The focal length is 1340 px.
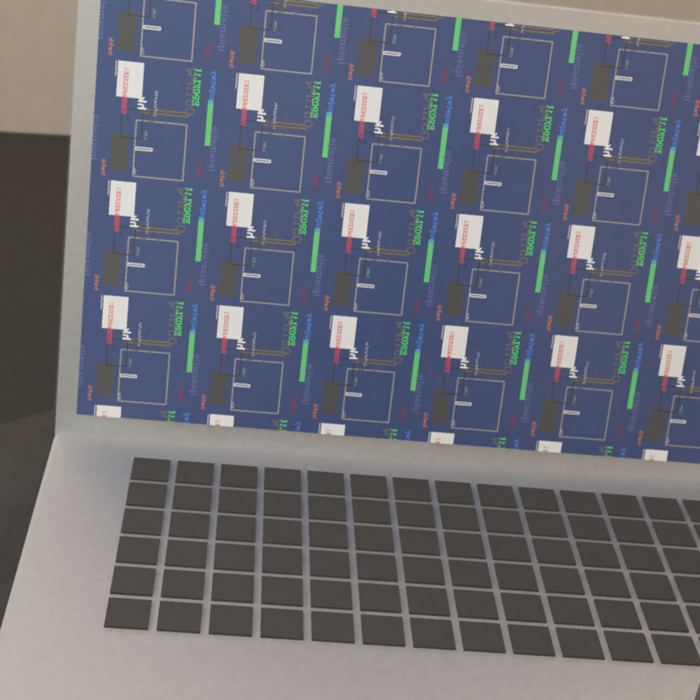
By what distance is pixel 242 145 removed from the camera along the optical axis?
56.9 centimetres

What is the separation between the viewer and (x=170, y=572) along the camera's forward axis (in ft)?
1.701

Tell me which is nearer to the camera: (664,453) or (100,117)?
(100,117)

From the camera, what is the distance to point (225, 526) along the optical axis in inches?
21.59

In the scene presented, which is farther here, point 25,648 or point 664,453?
point 664,453

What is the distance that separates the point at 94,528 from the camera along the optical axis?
1.767 ft

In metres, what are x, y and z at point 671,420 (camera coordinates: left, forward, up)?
(-0.148, 0.615, -0.032)

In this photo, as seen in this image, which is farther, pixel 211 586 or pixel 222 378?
pixel 222 378

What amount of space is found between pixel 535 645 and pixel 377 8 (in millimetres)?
266

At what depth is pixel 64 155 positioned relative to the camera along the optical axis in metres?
3.183

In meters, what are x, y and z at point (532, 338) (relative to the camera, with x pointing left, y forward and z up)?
(-0.082, 0.600, 0.005)

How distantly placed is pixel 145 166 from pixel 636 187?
212 millimetres

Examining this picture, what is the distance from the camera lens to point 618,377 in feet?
1.994

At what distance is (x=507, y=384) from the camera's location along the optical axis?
1.985ft

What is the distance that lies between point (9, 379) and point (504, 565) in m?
1.837

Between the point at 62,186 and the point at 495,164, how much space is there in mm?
2559

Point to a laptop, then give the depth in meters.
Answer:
(372, 359), 0.598 meters

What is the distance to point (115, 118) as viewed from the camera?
22.14 inches
